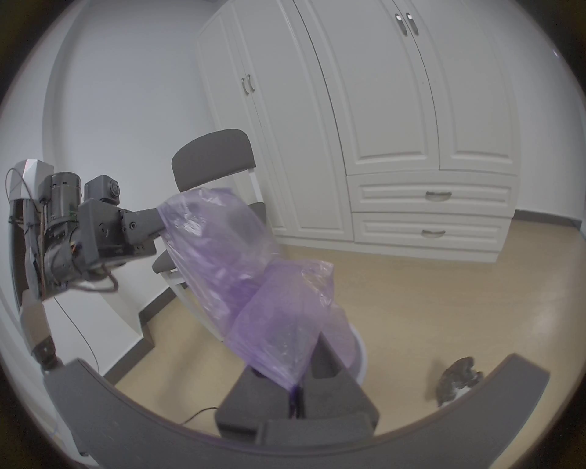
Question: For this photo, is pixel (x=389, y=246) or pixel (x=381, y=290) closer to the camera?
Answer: Pixel (x=381, y=290).

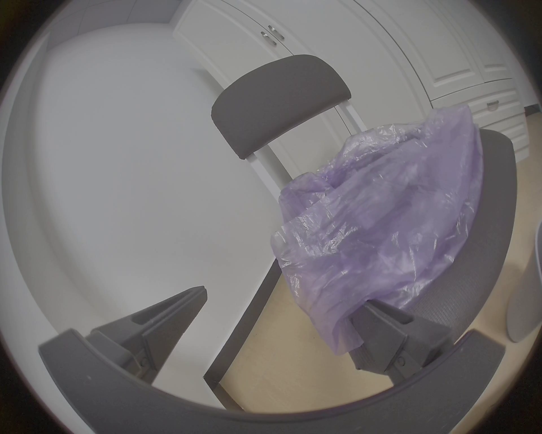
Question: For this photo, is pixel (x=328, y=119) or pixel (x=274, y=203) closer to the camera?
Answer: Pixel (x=328, y=119).

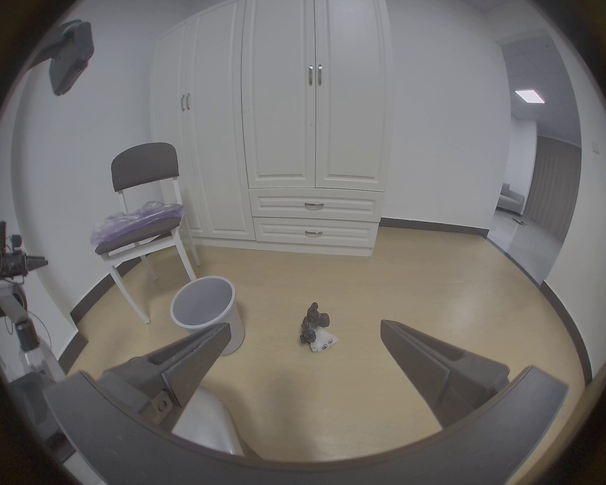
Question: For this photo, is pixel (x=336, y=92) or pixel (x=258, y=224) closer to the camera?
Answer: Pixel (x=336, y=92).

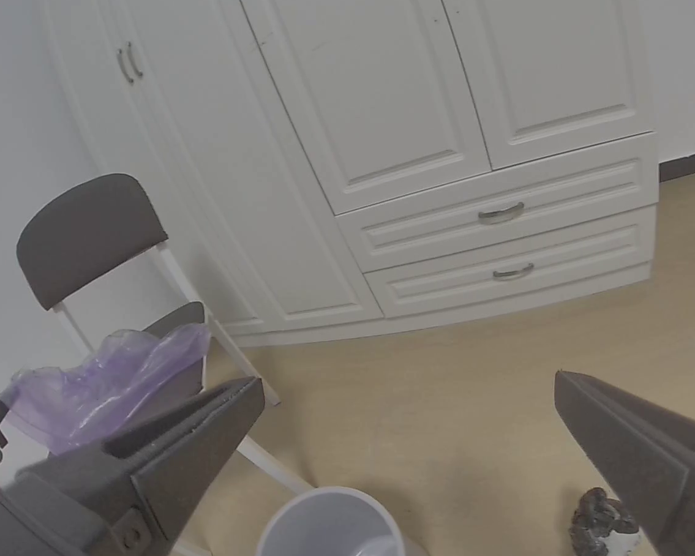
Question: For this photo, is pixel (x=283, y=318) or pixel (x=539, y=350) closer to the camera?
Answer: Pixel (x=539, y=350).

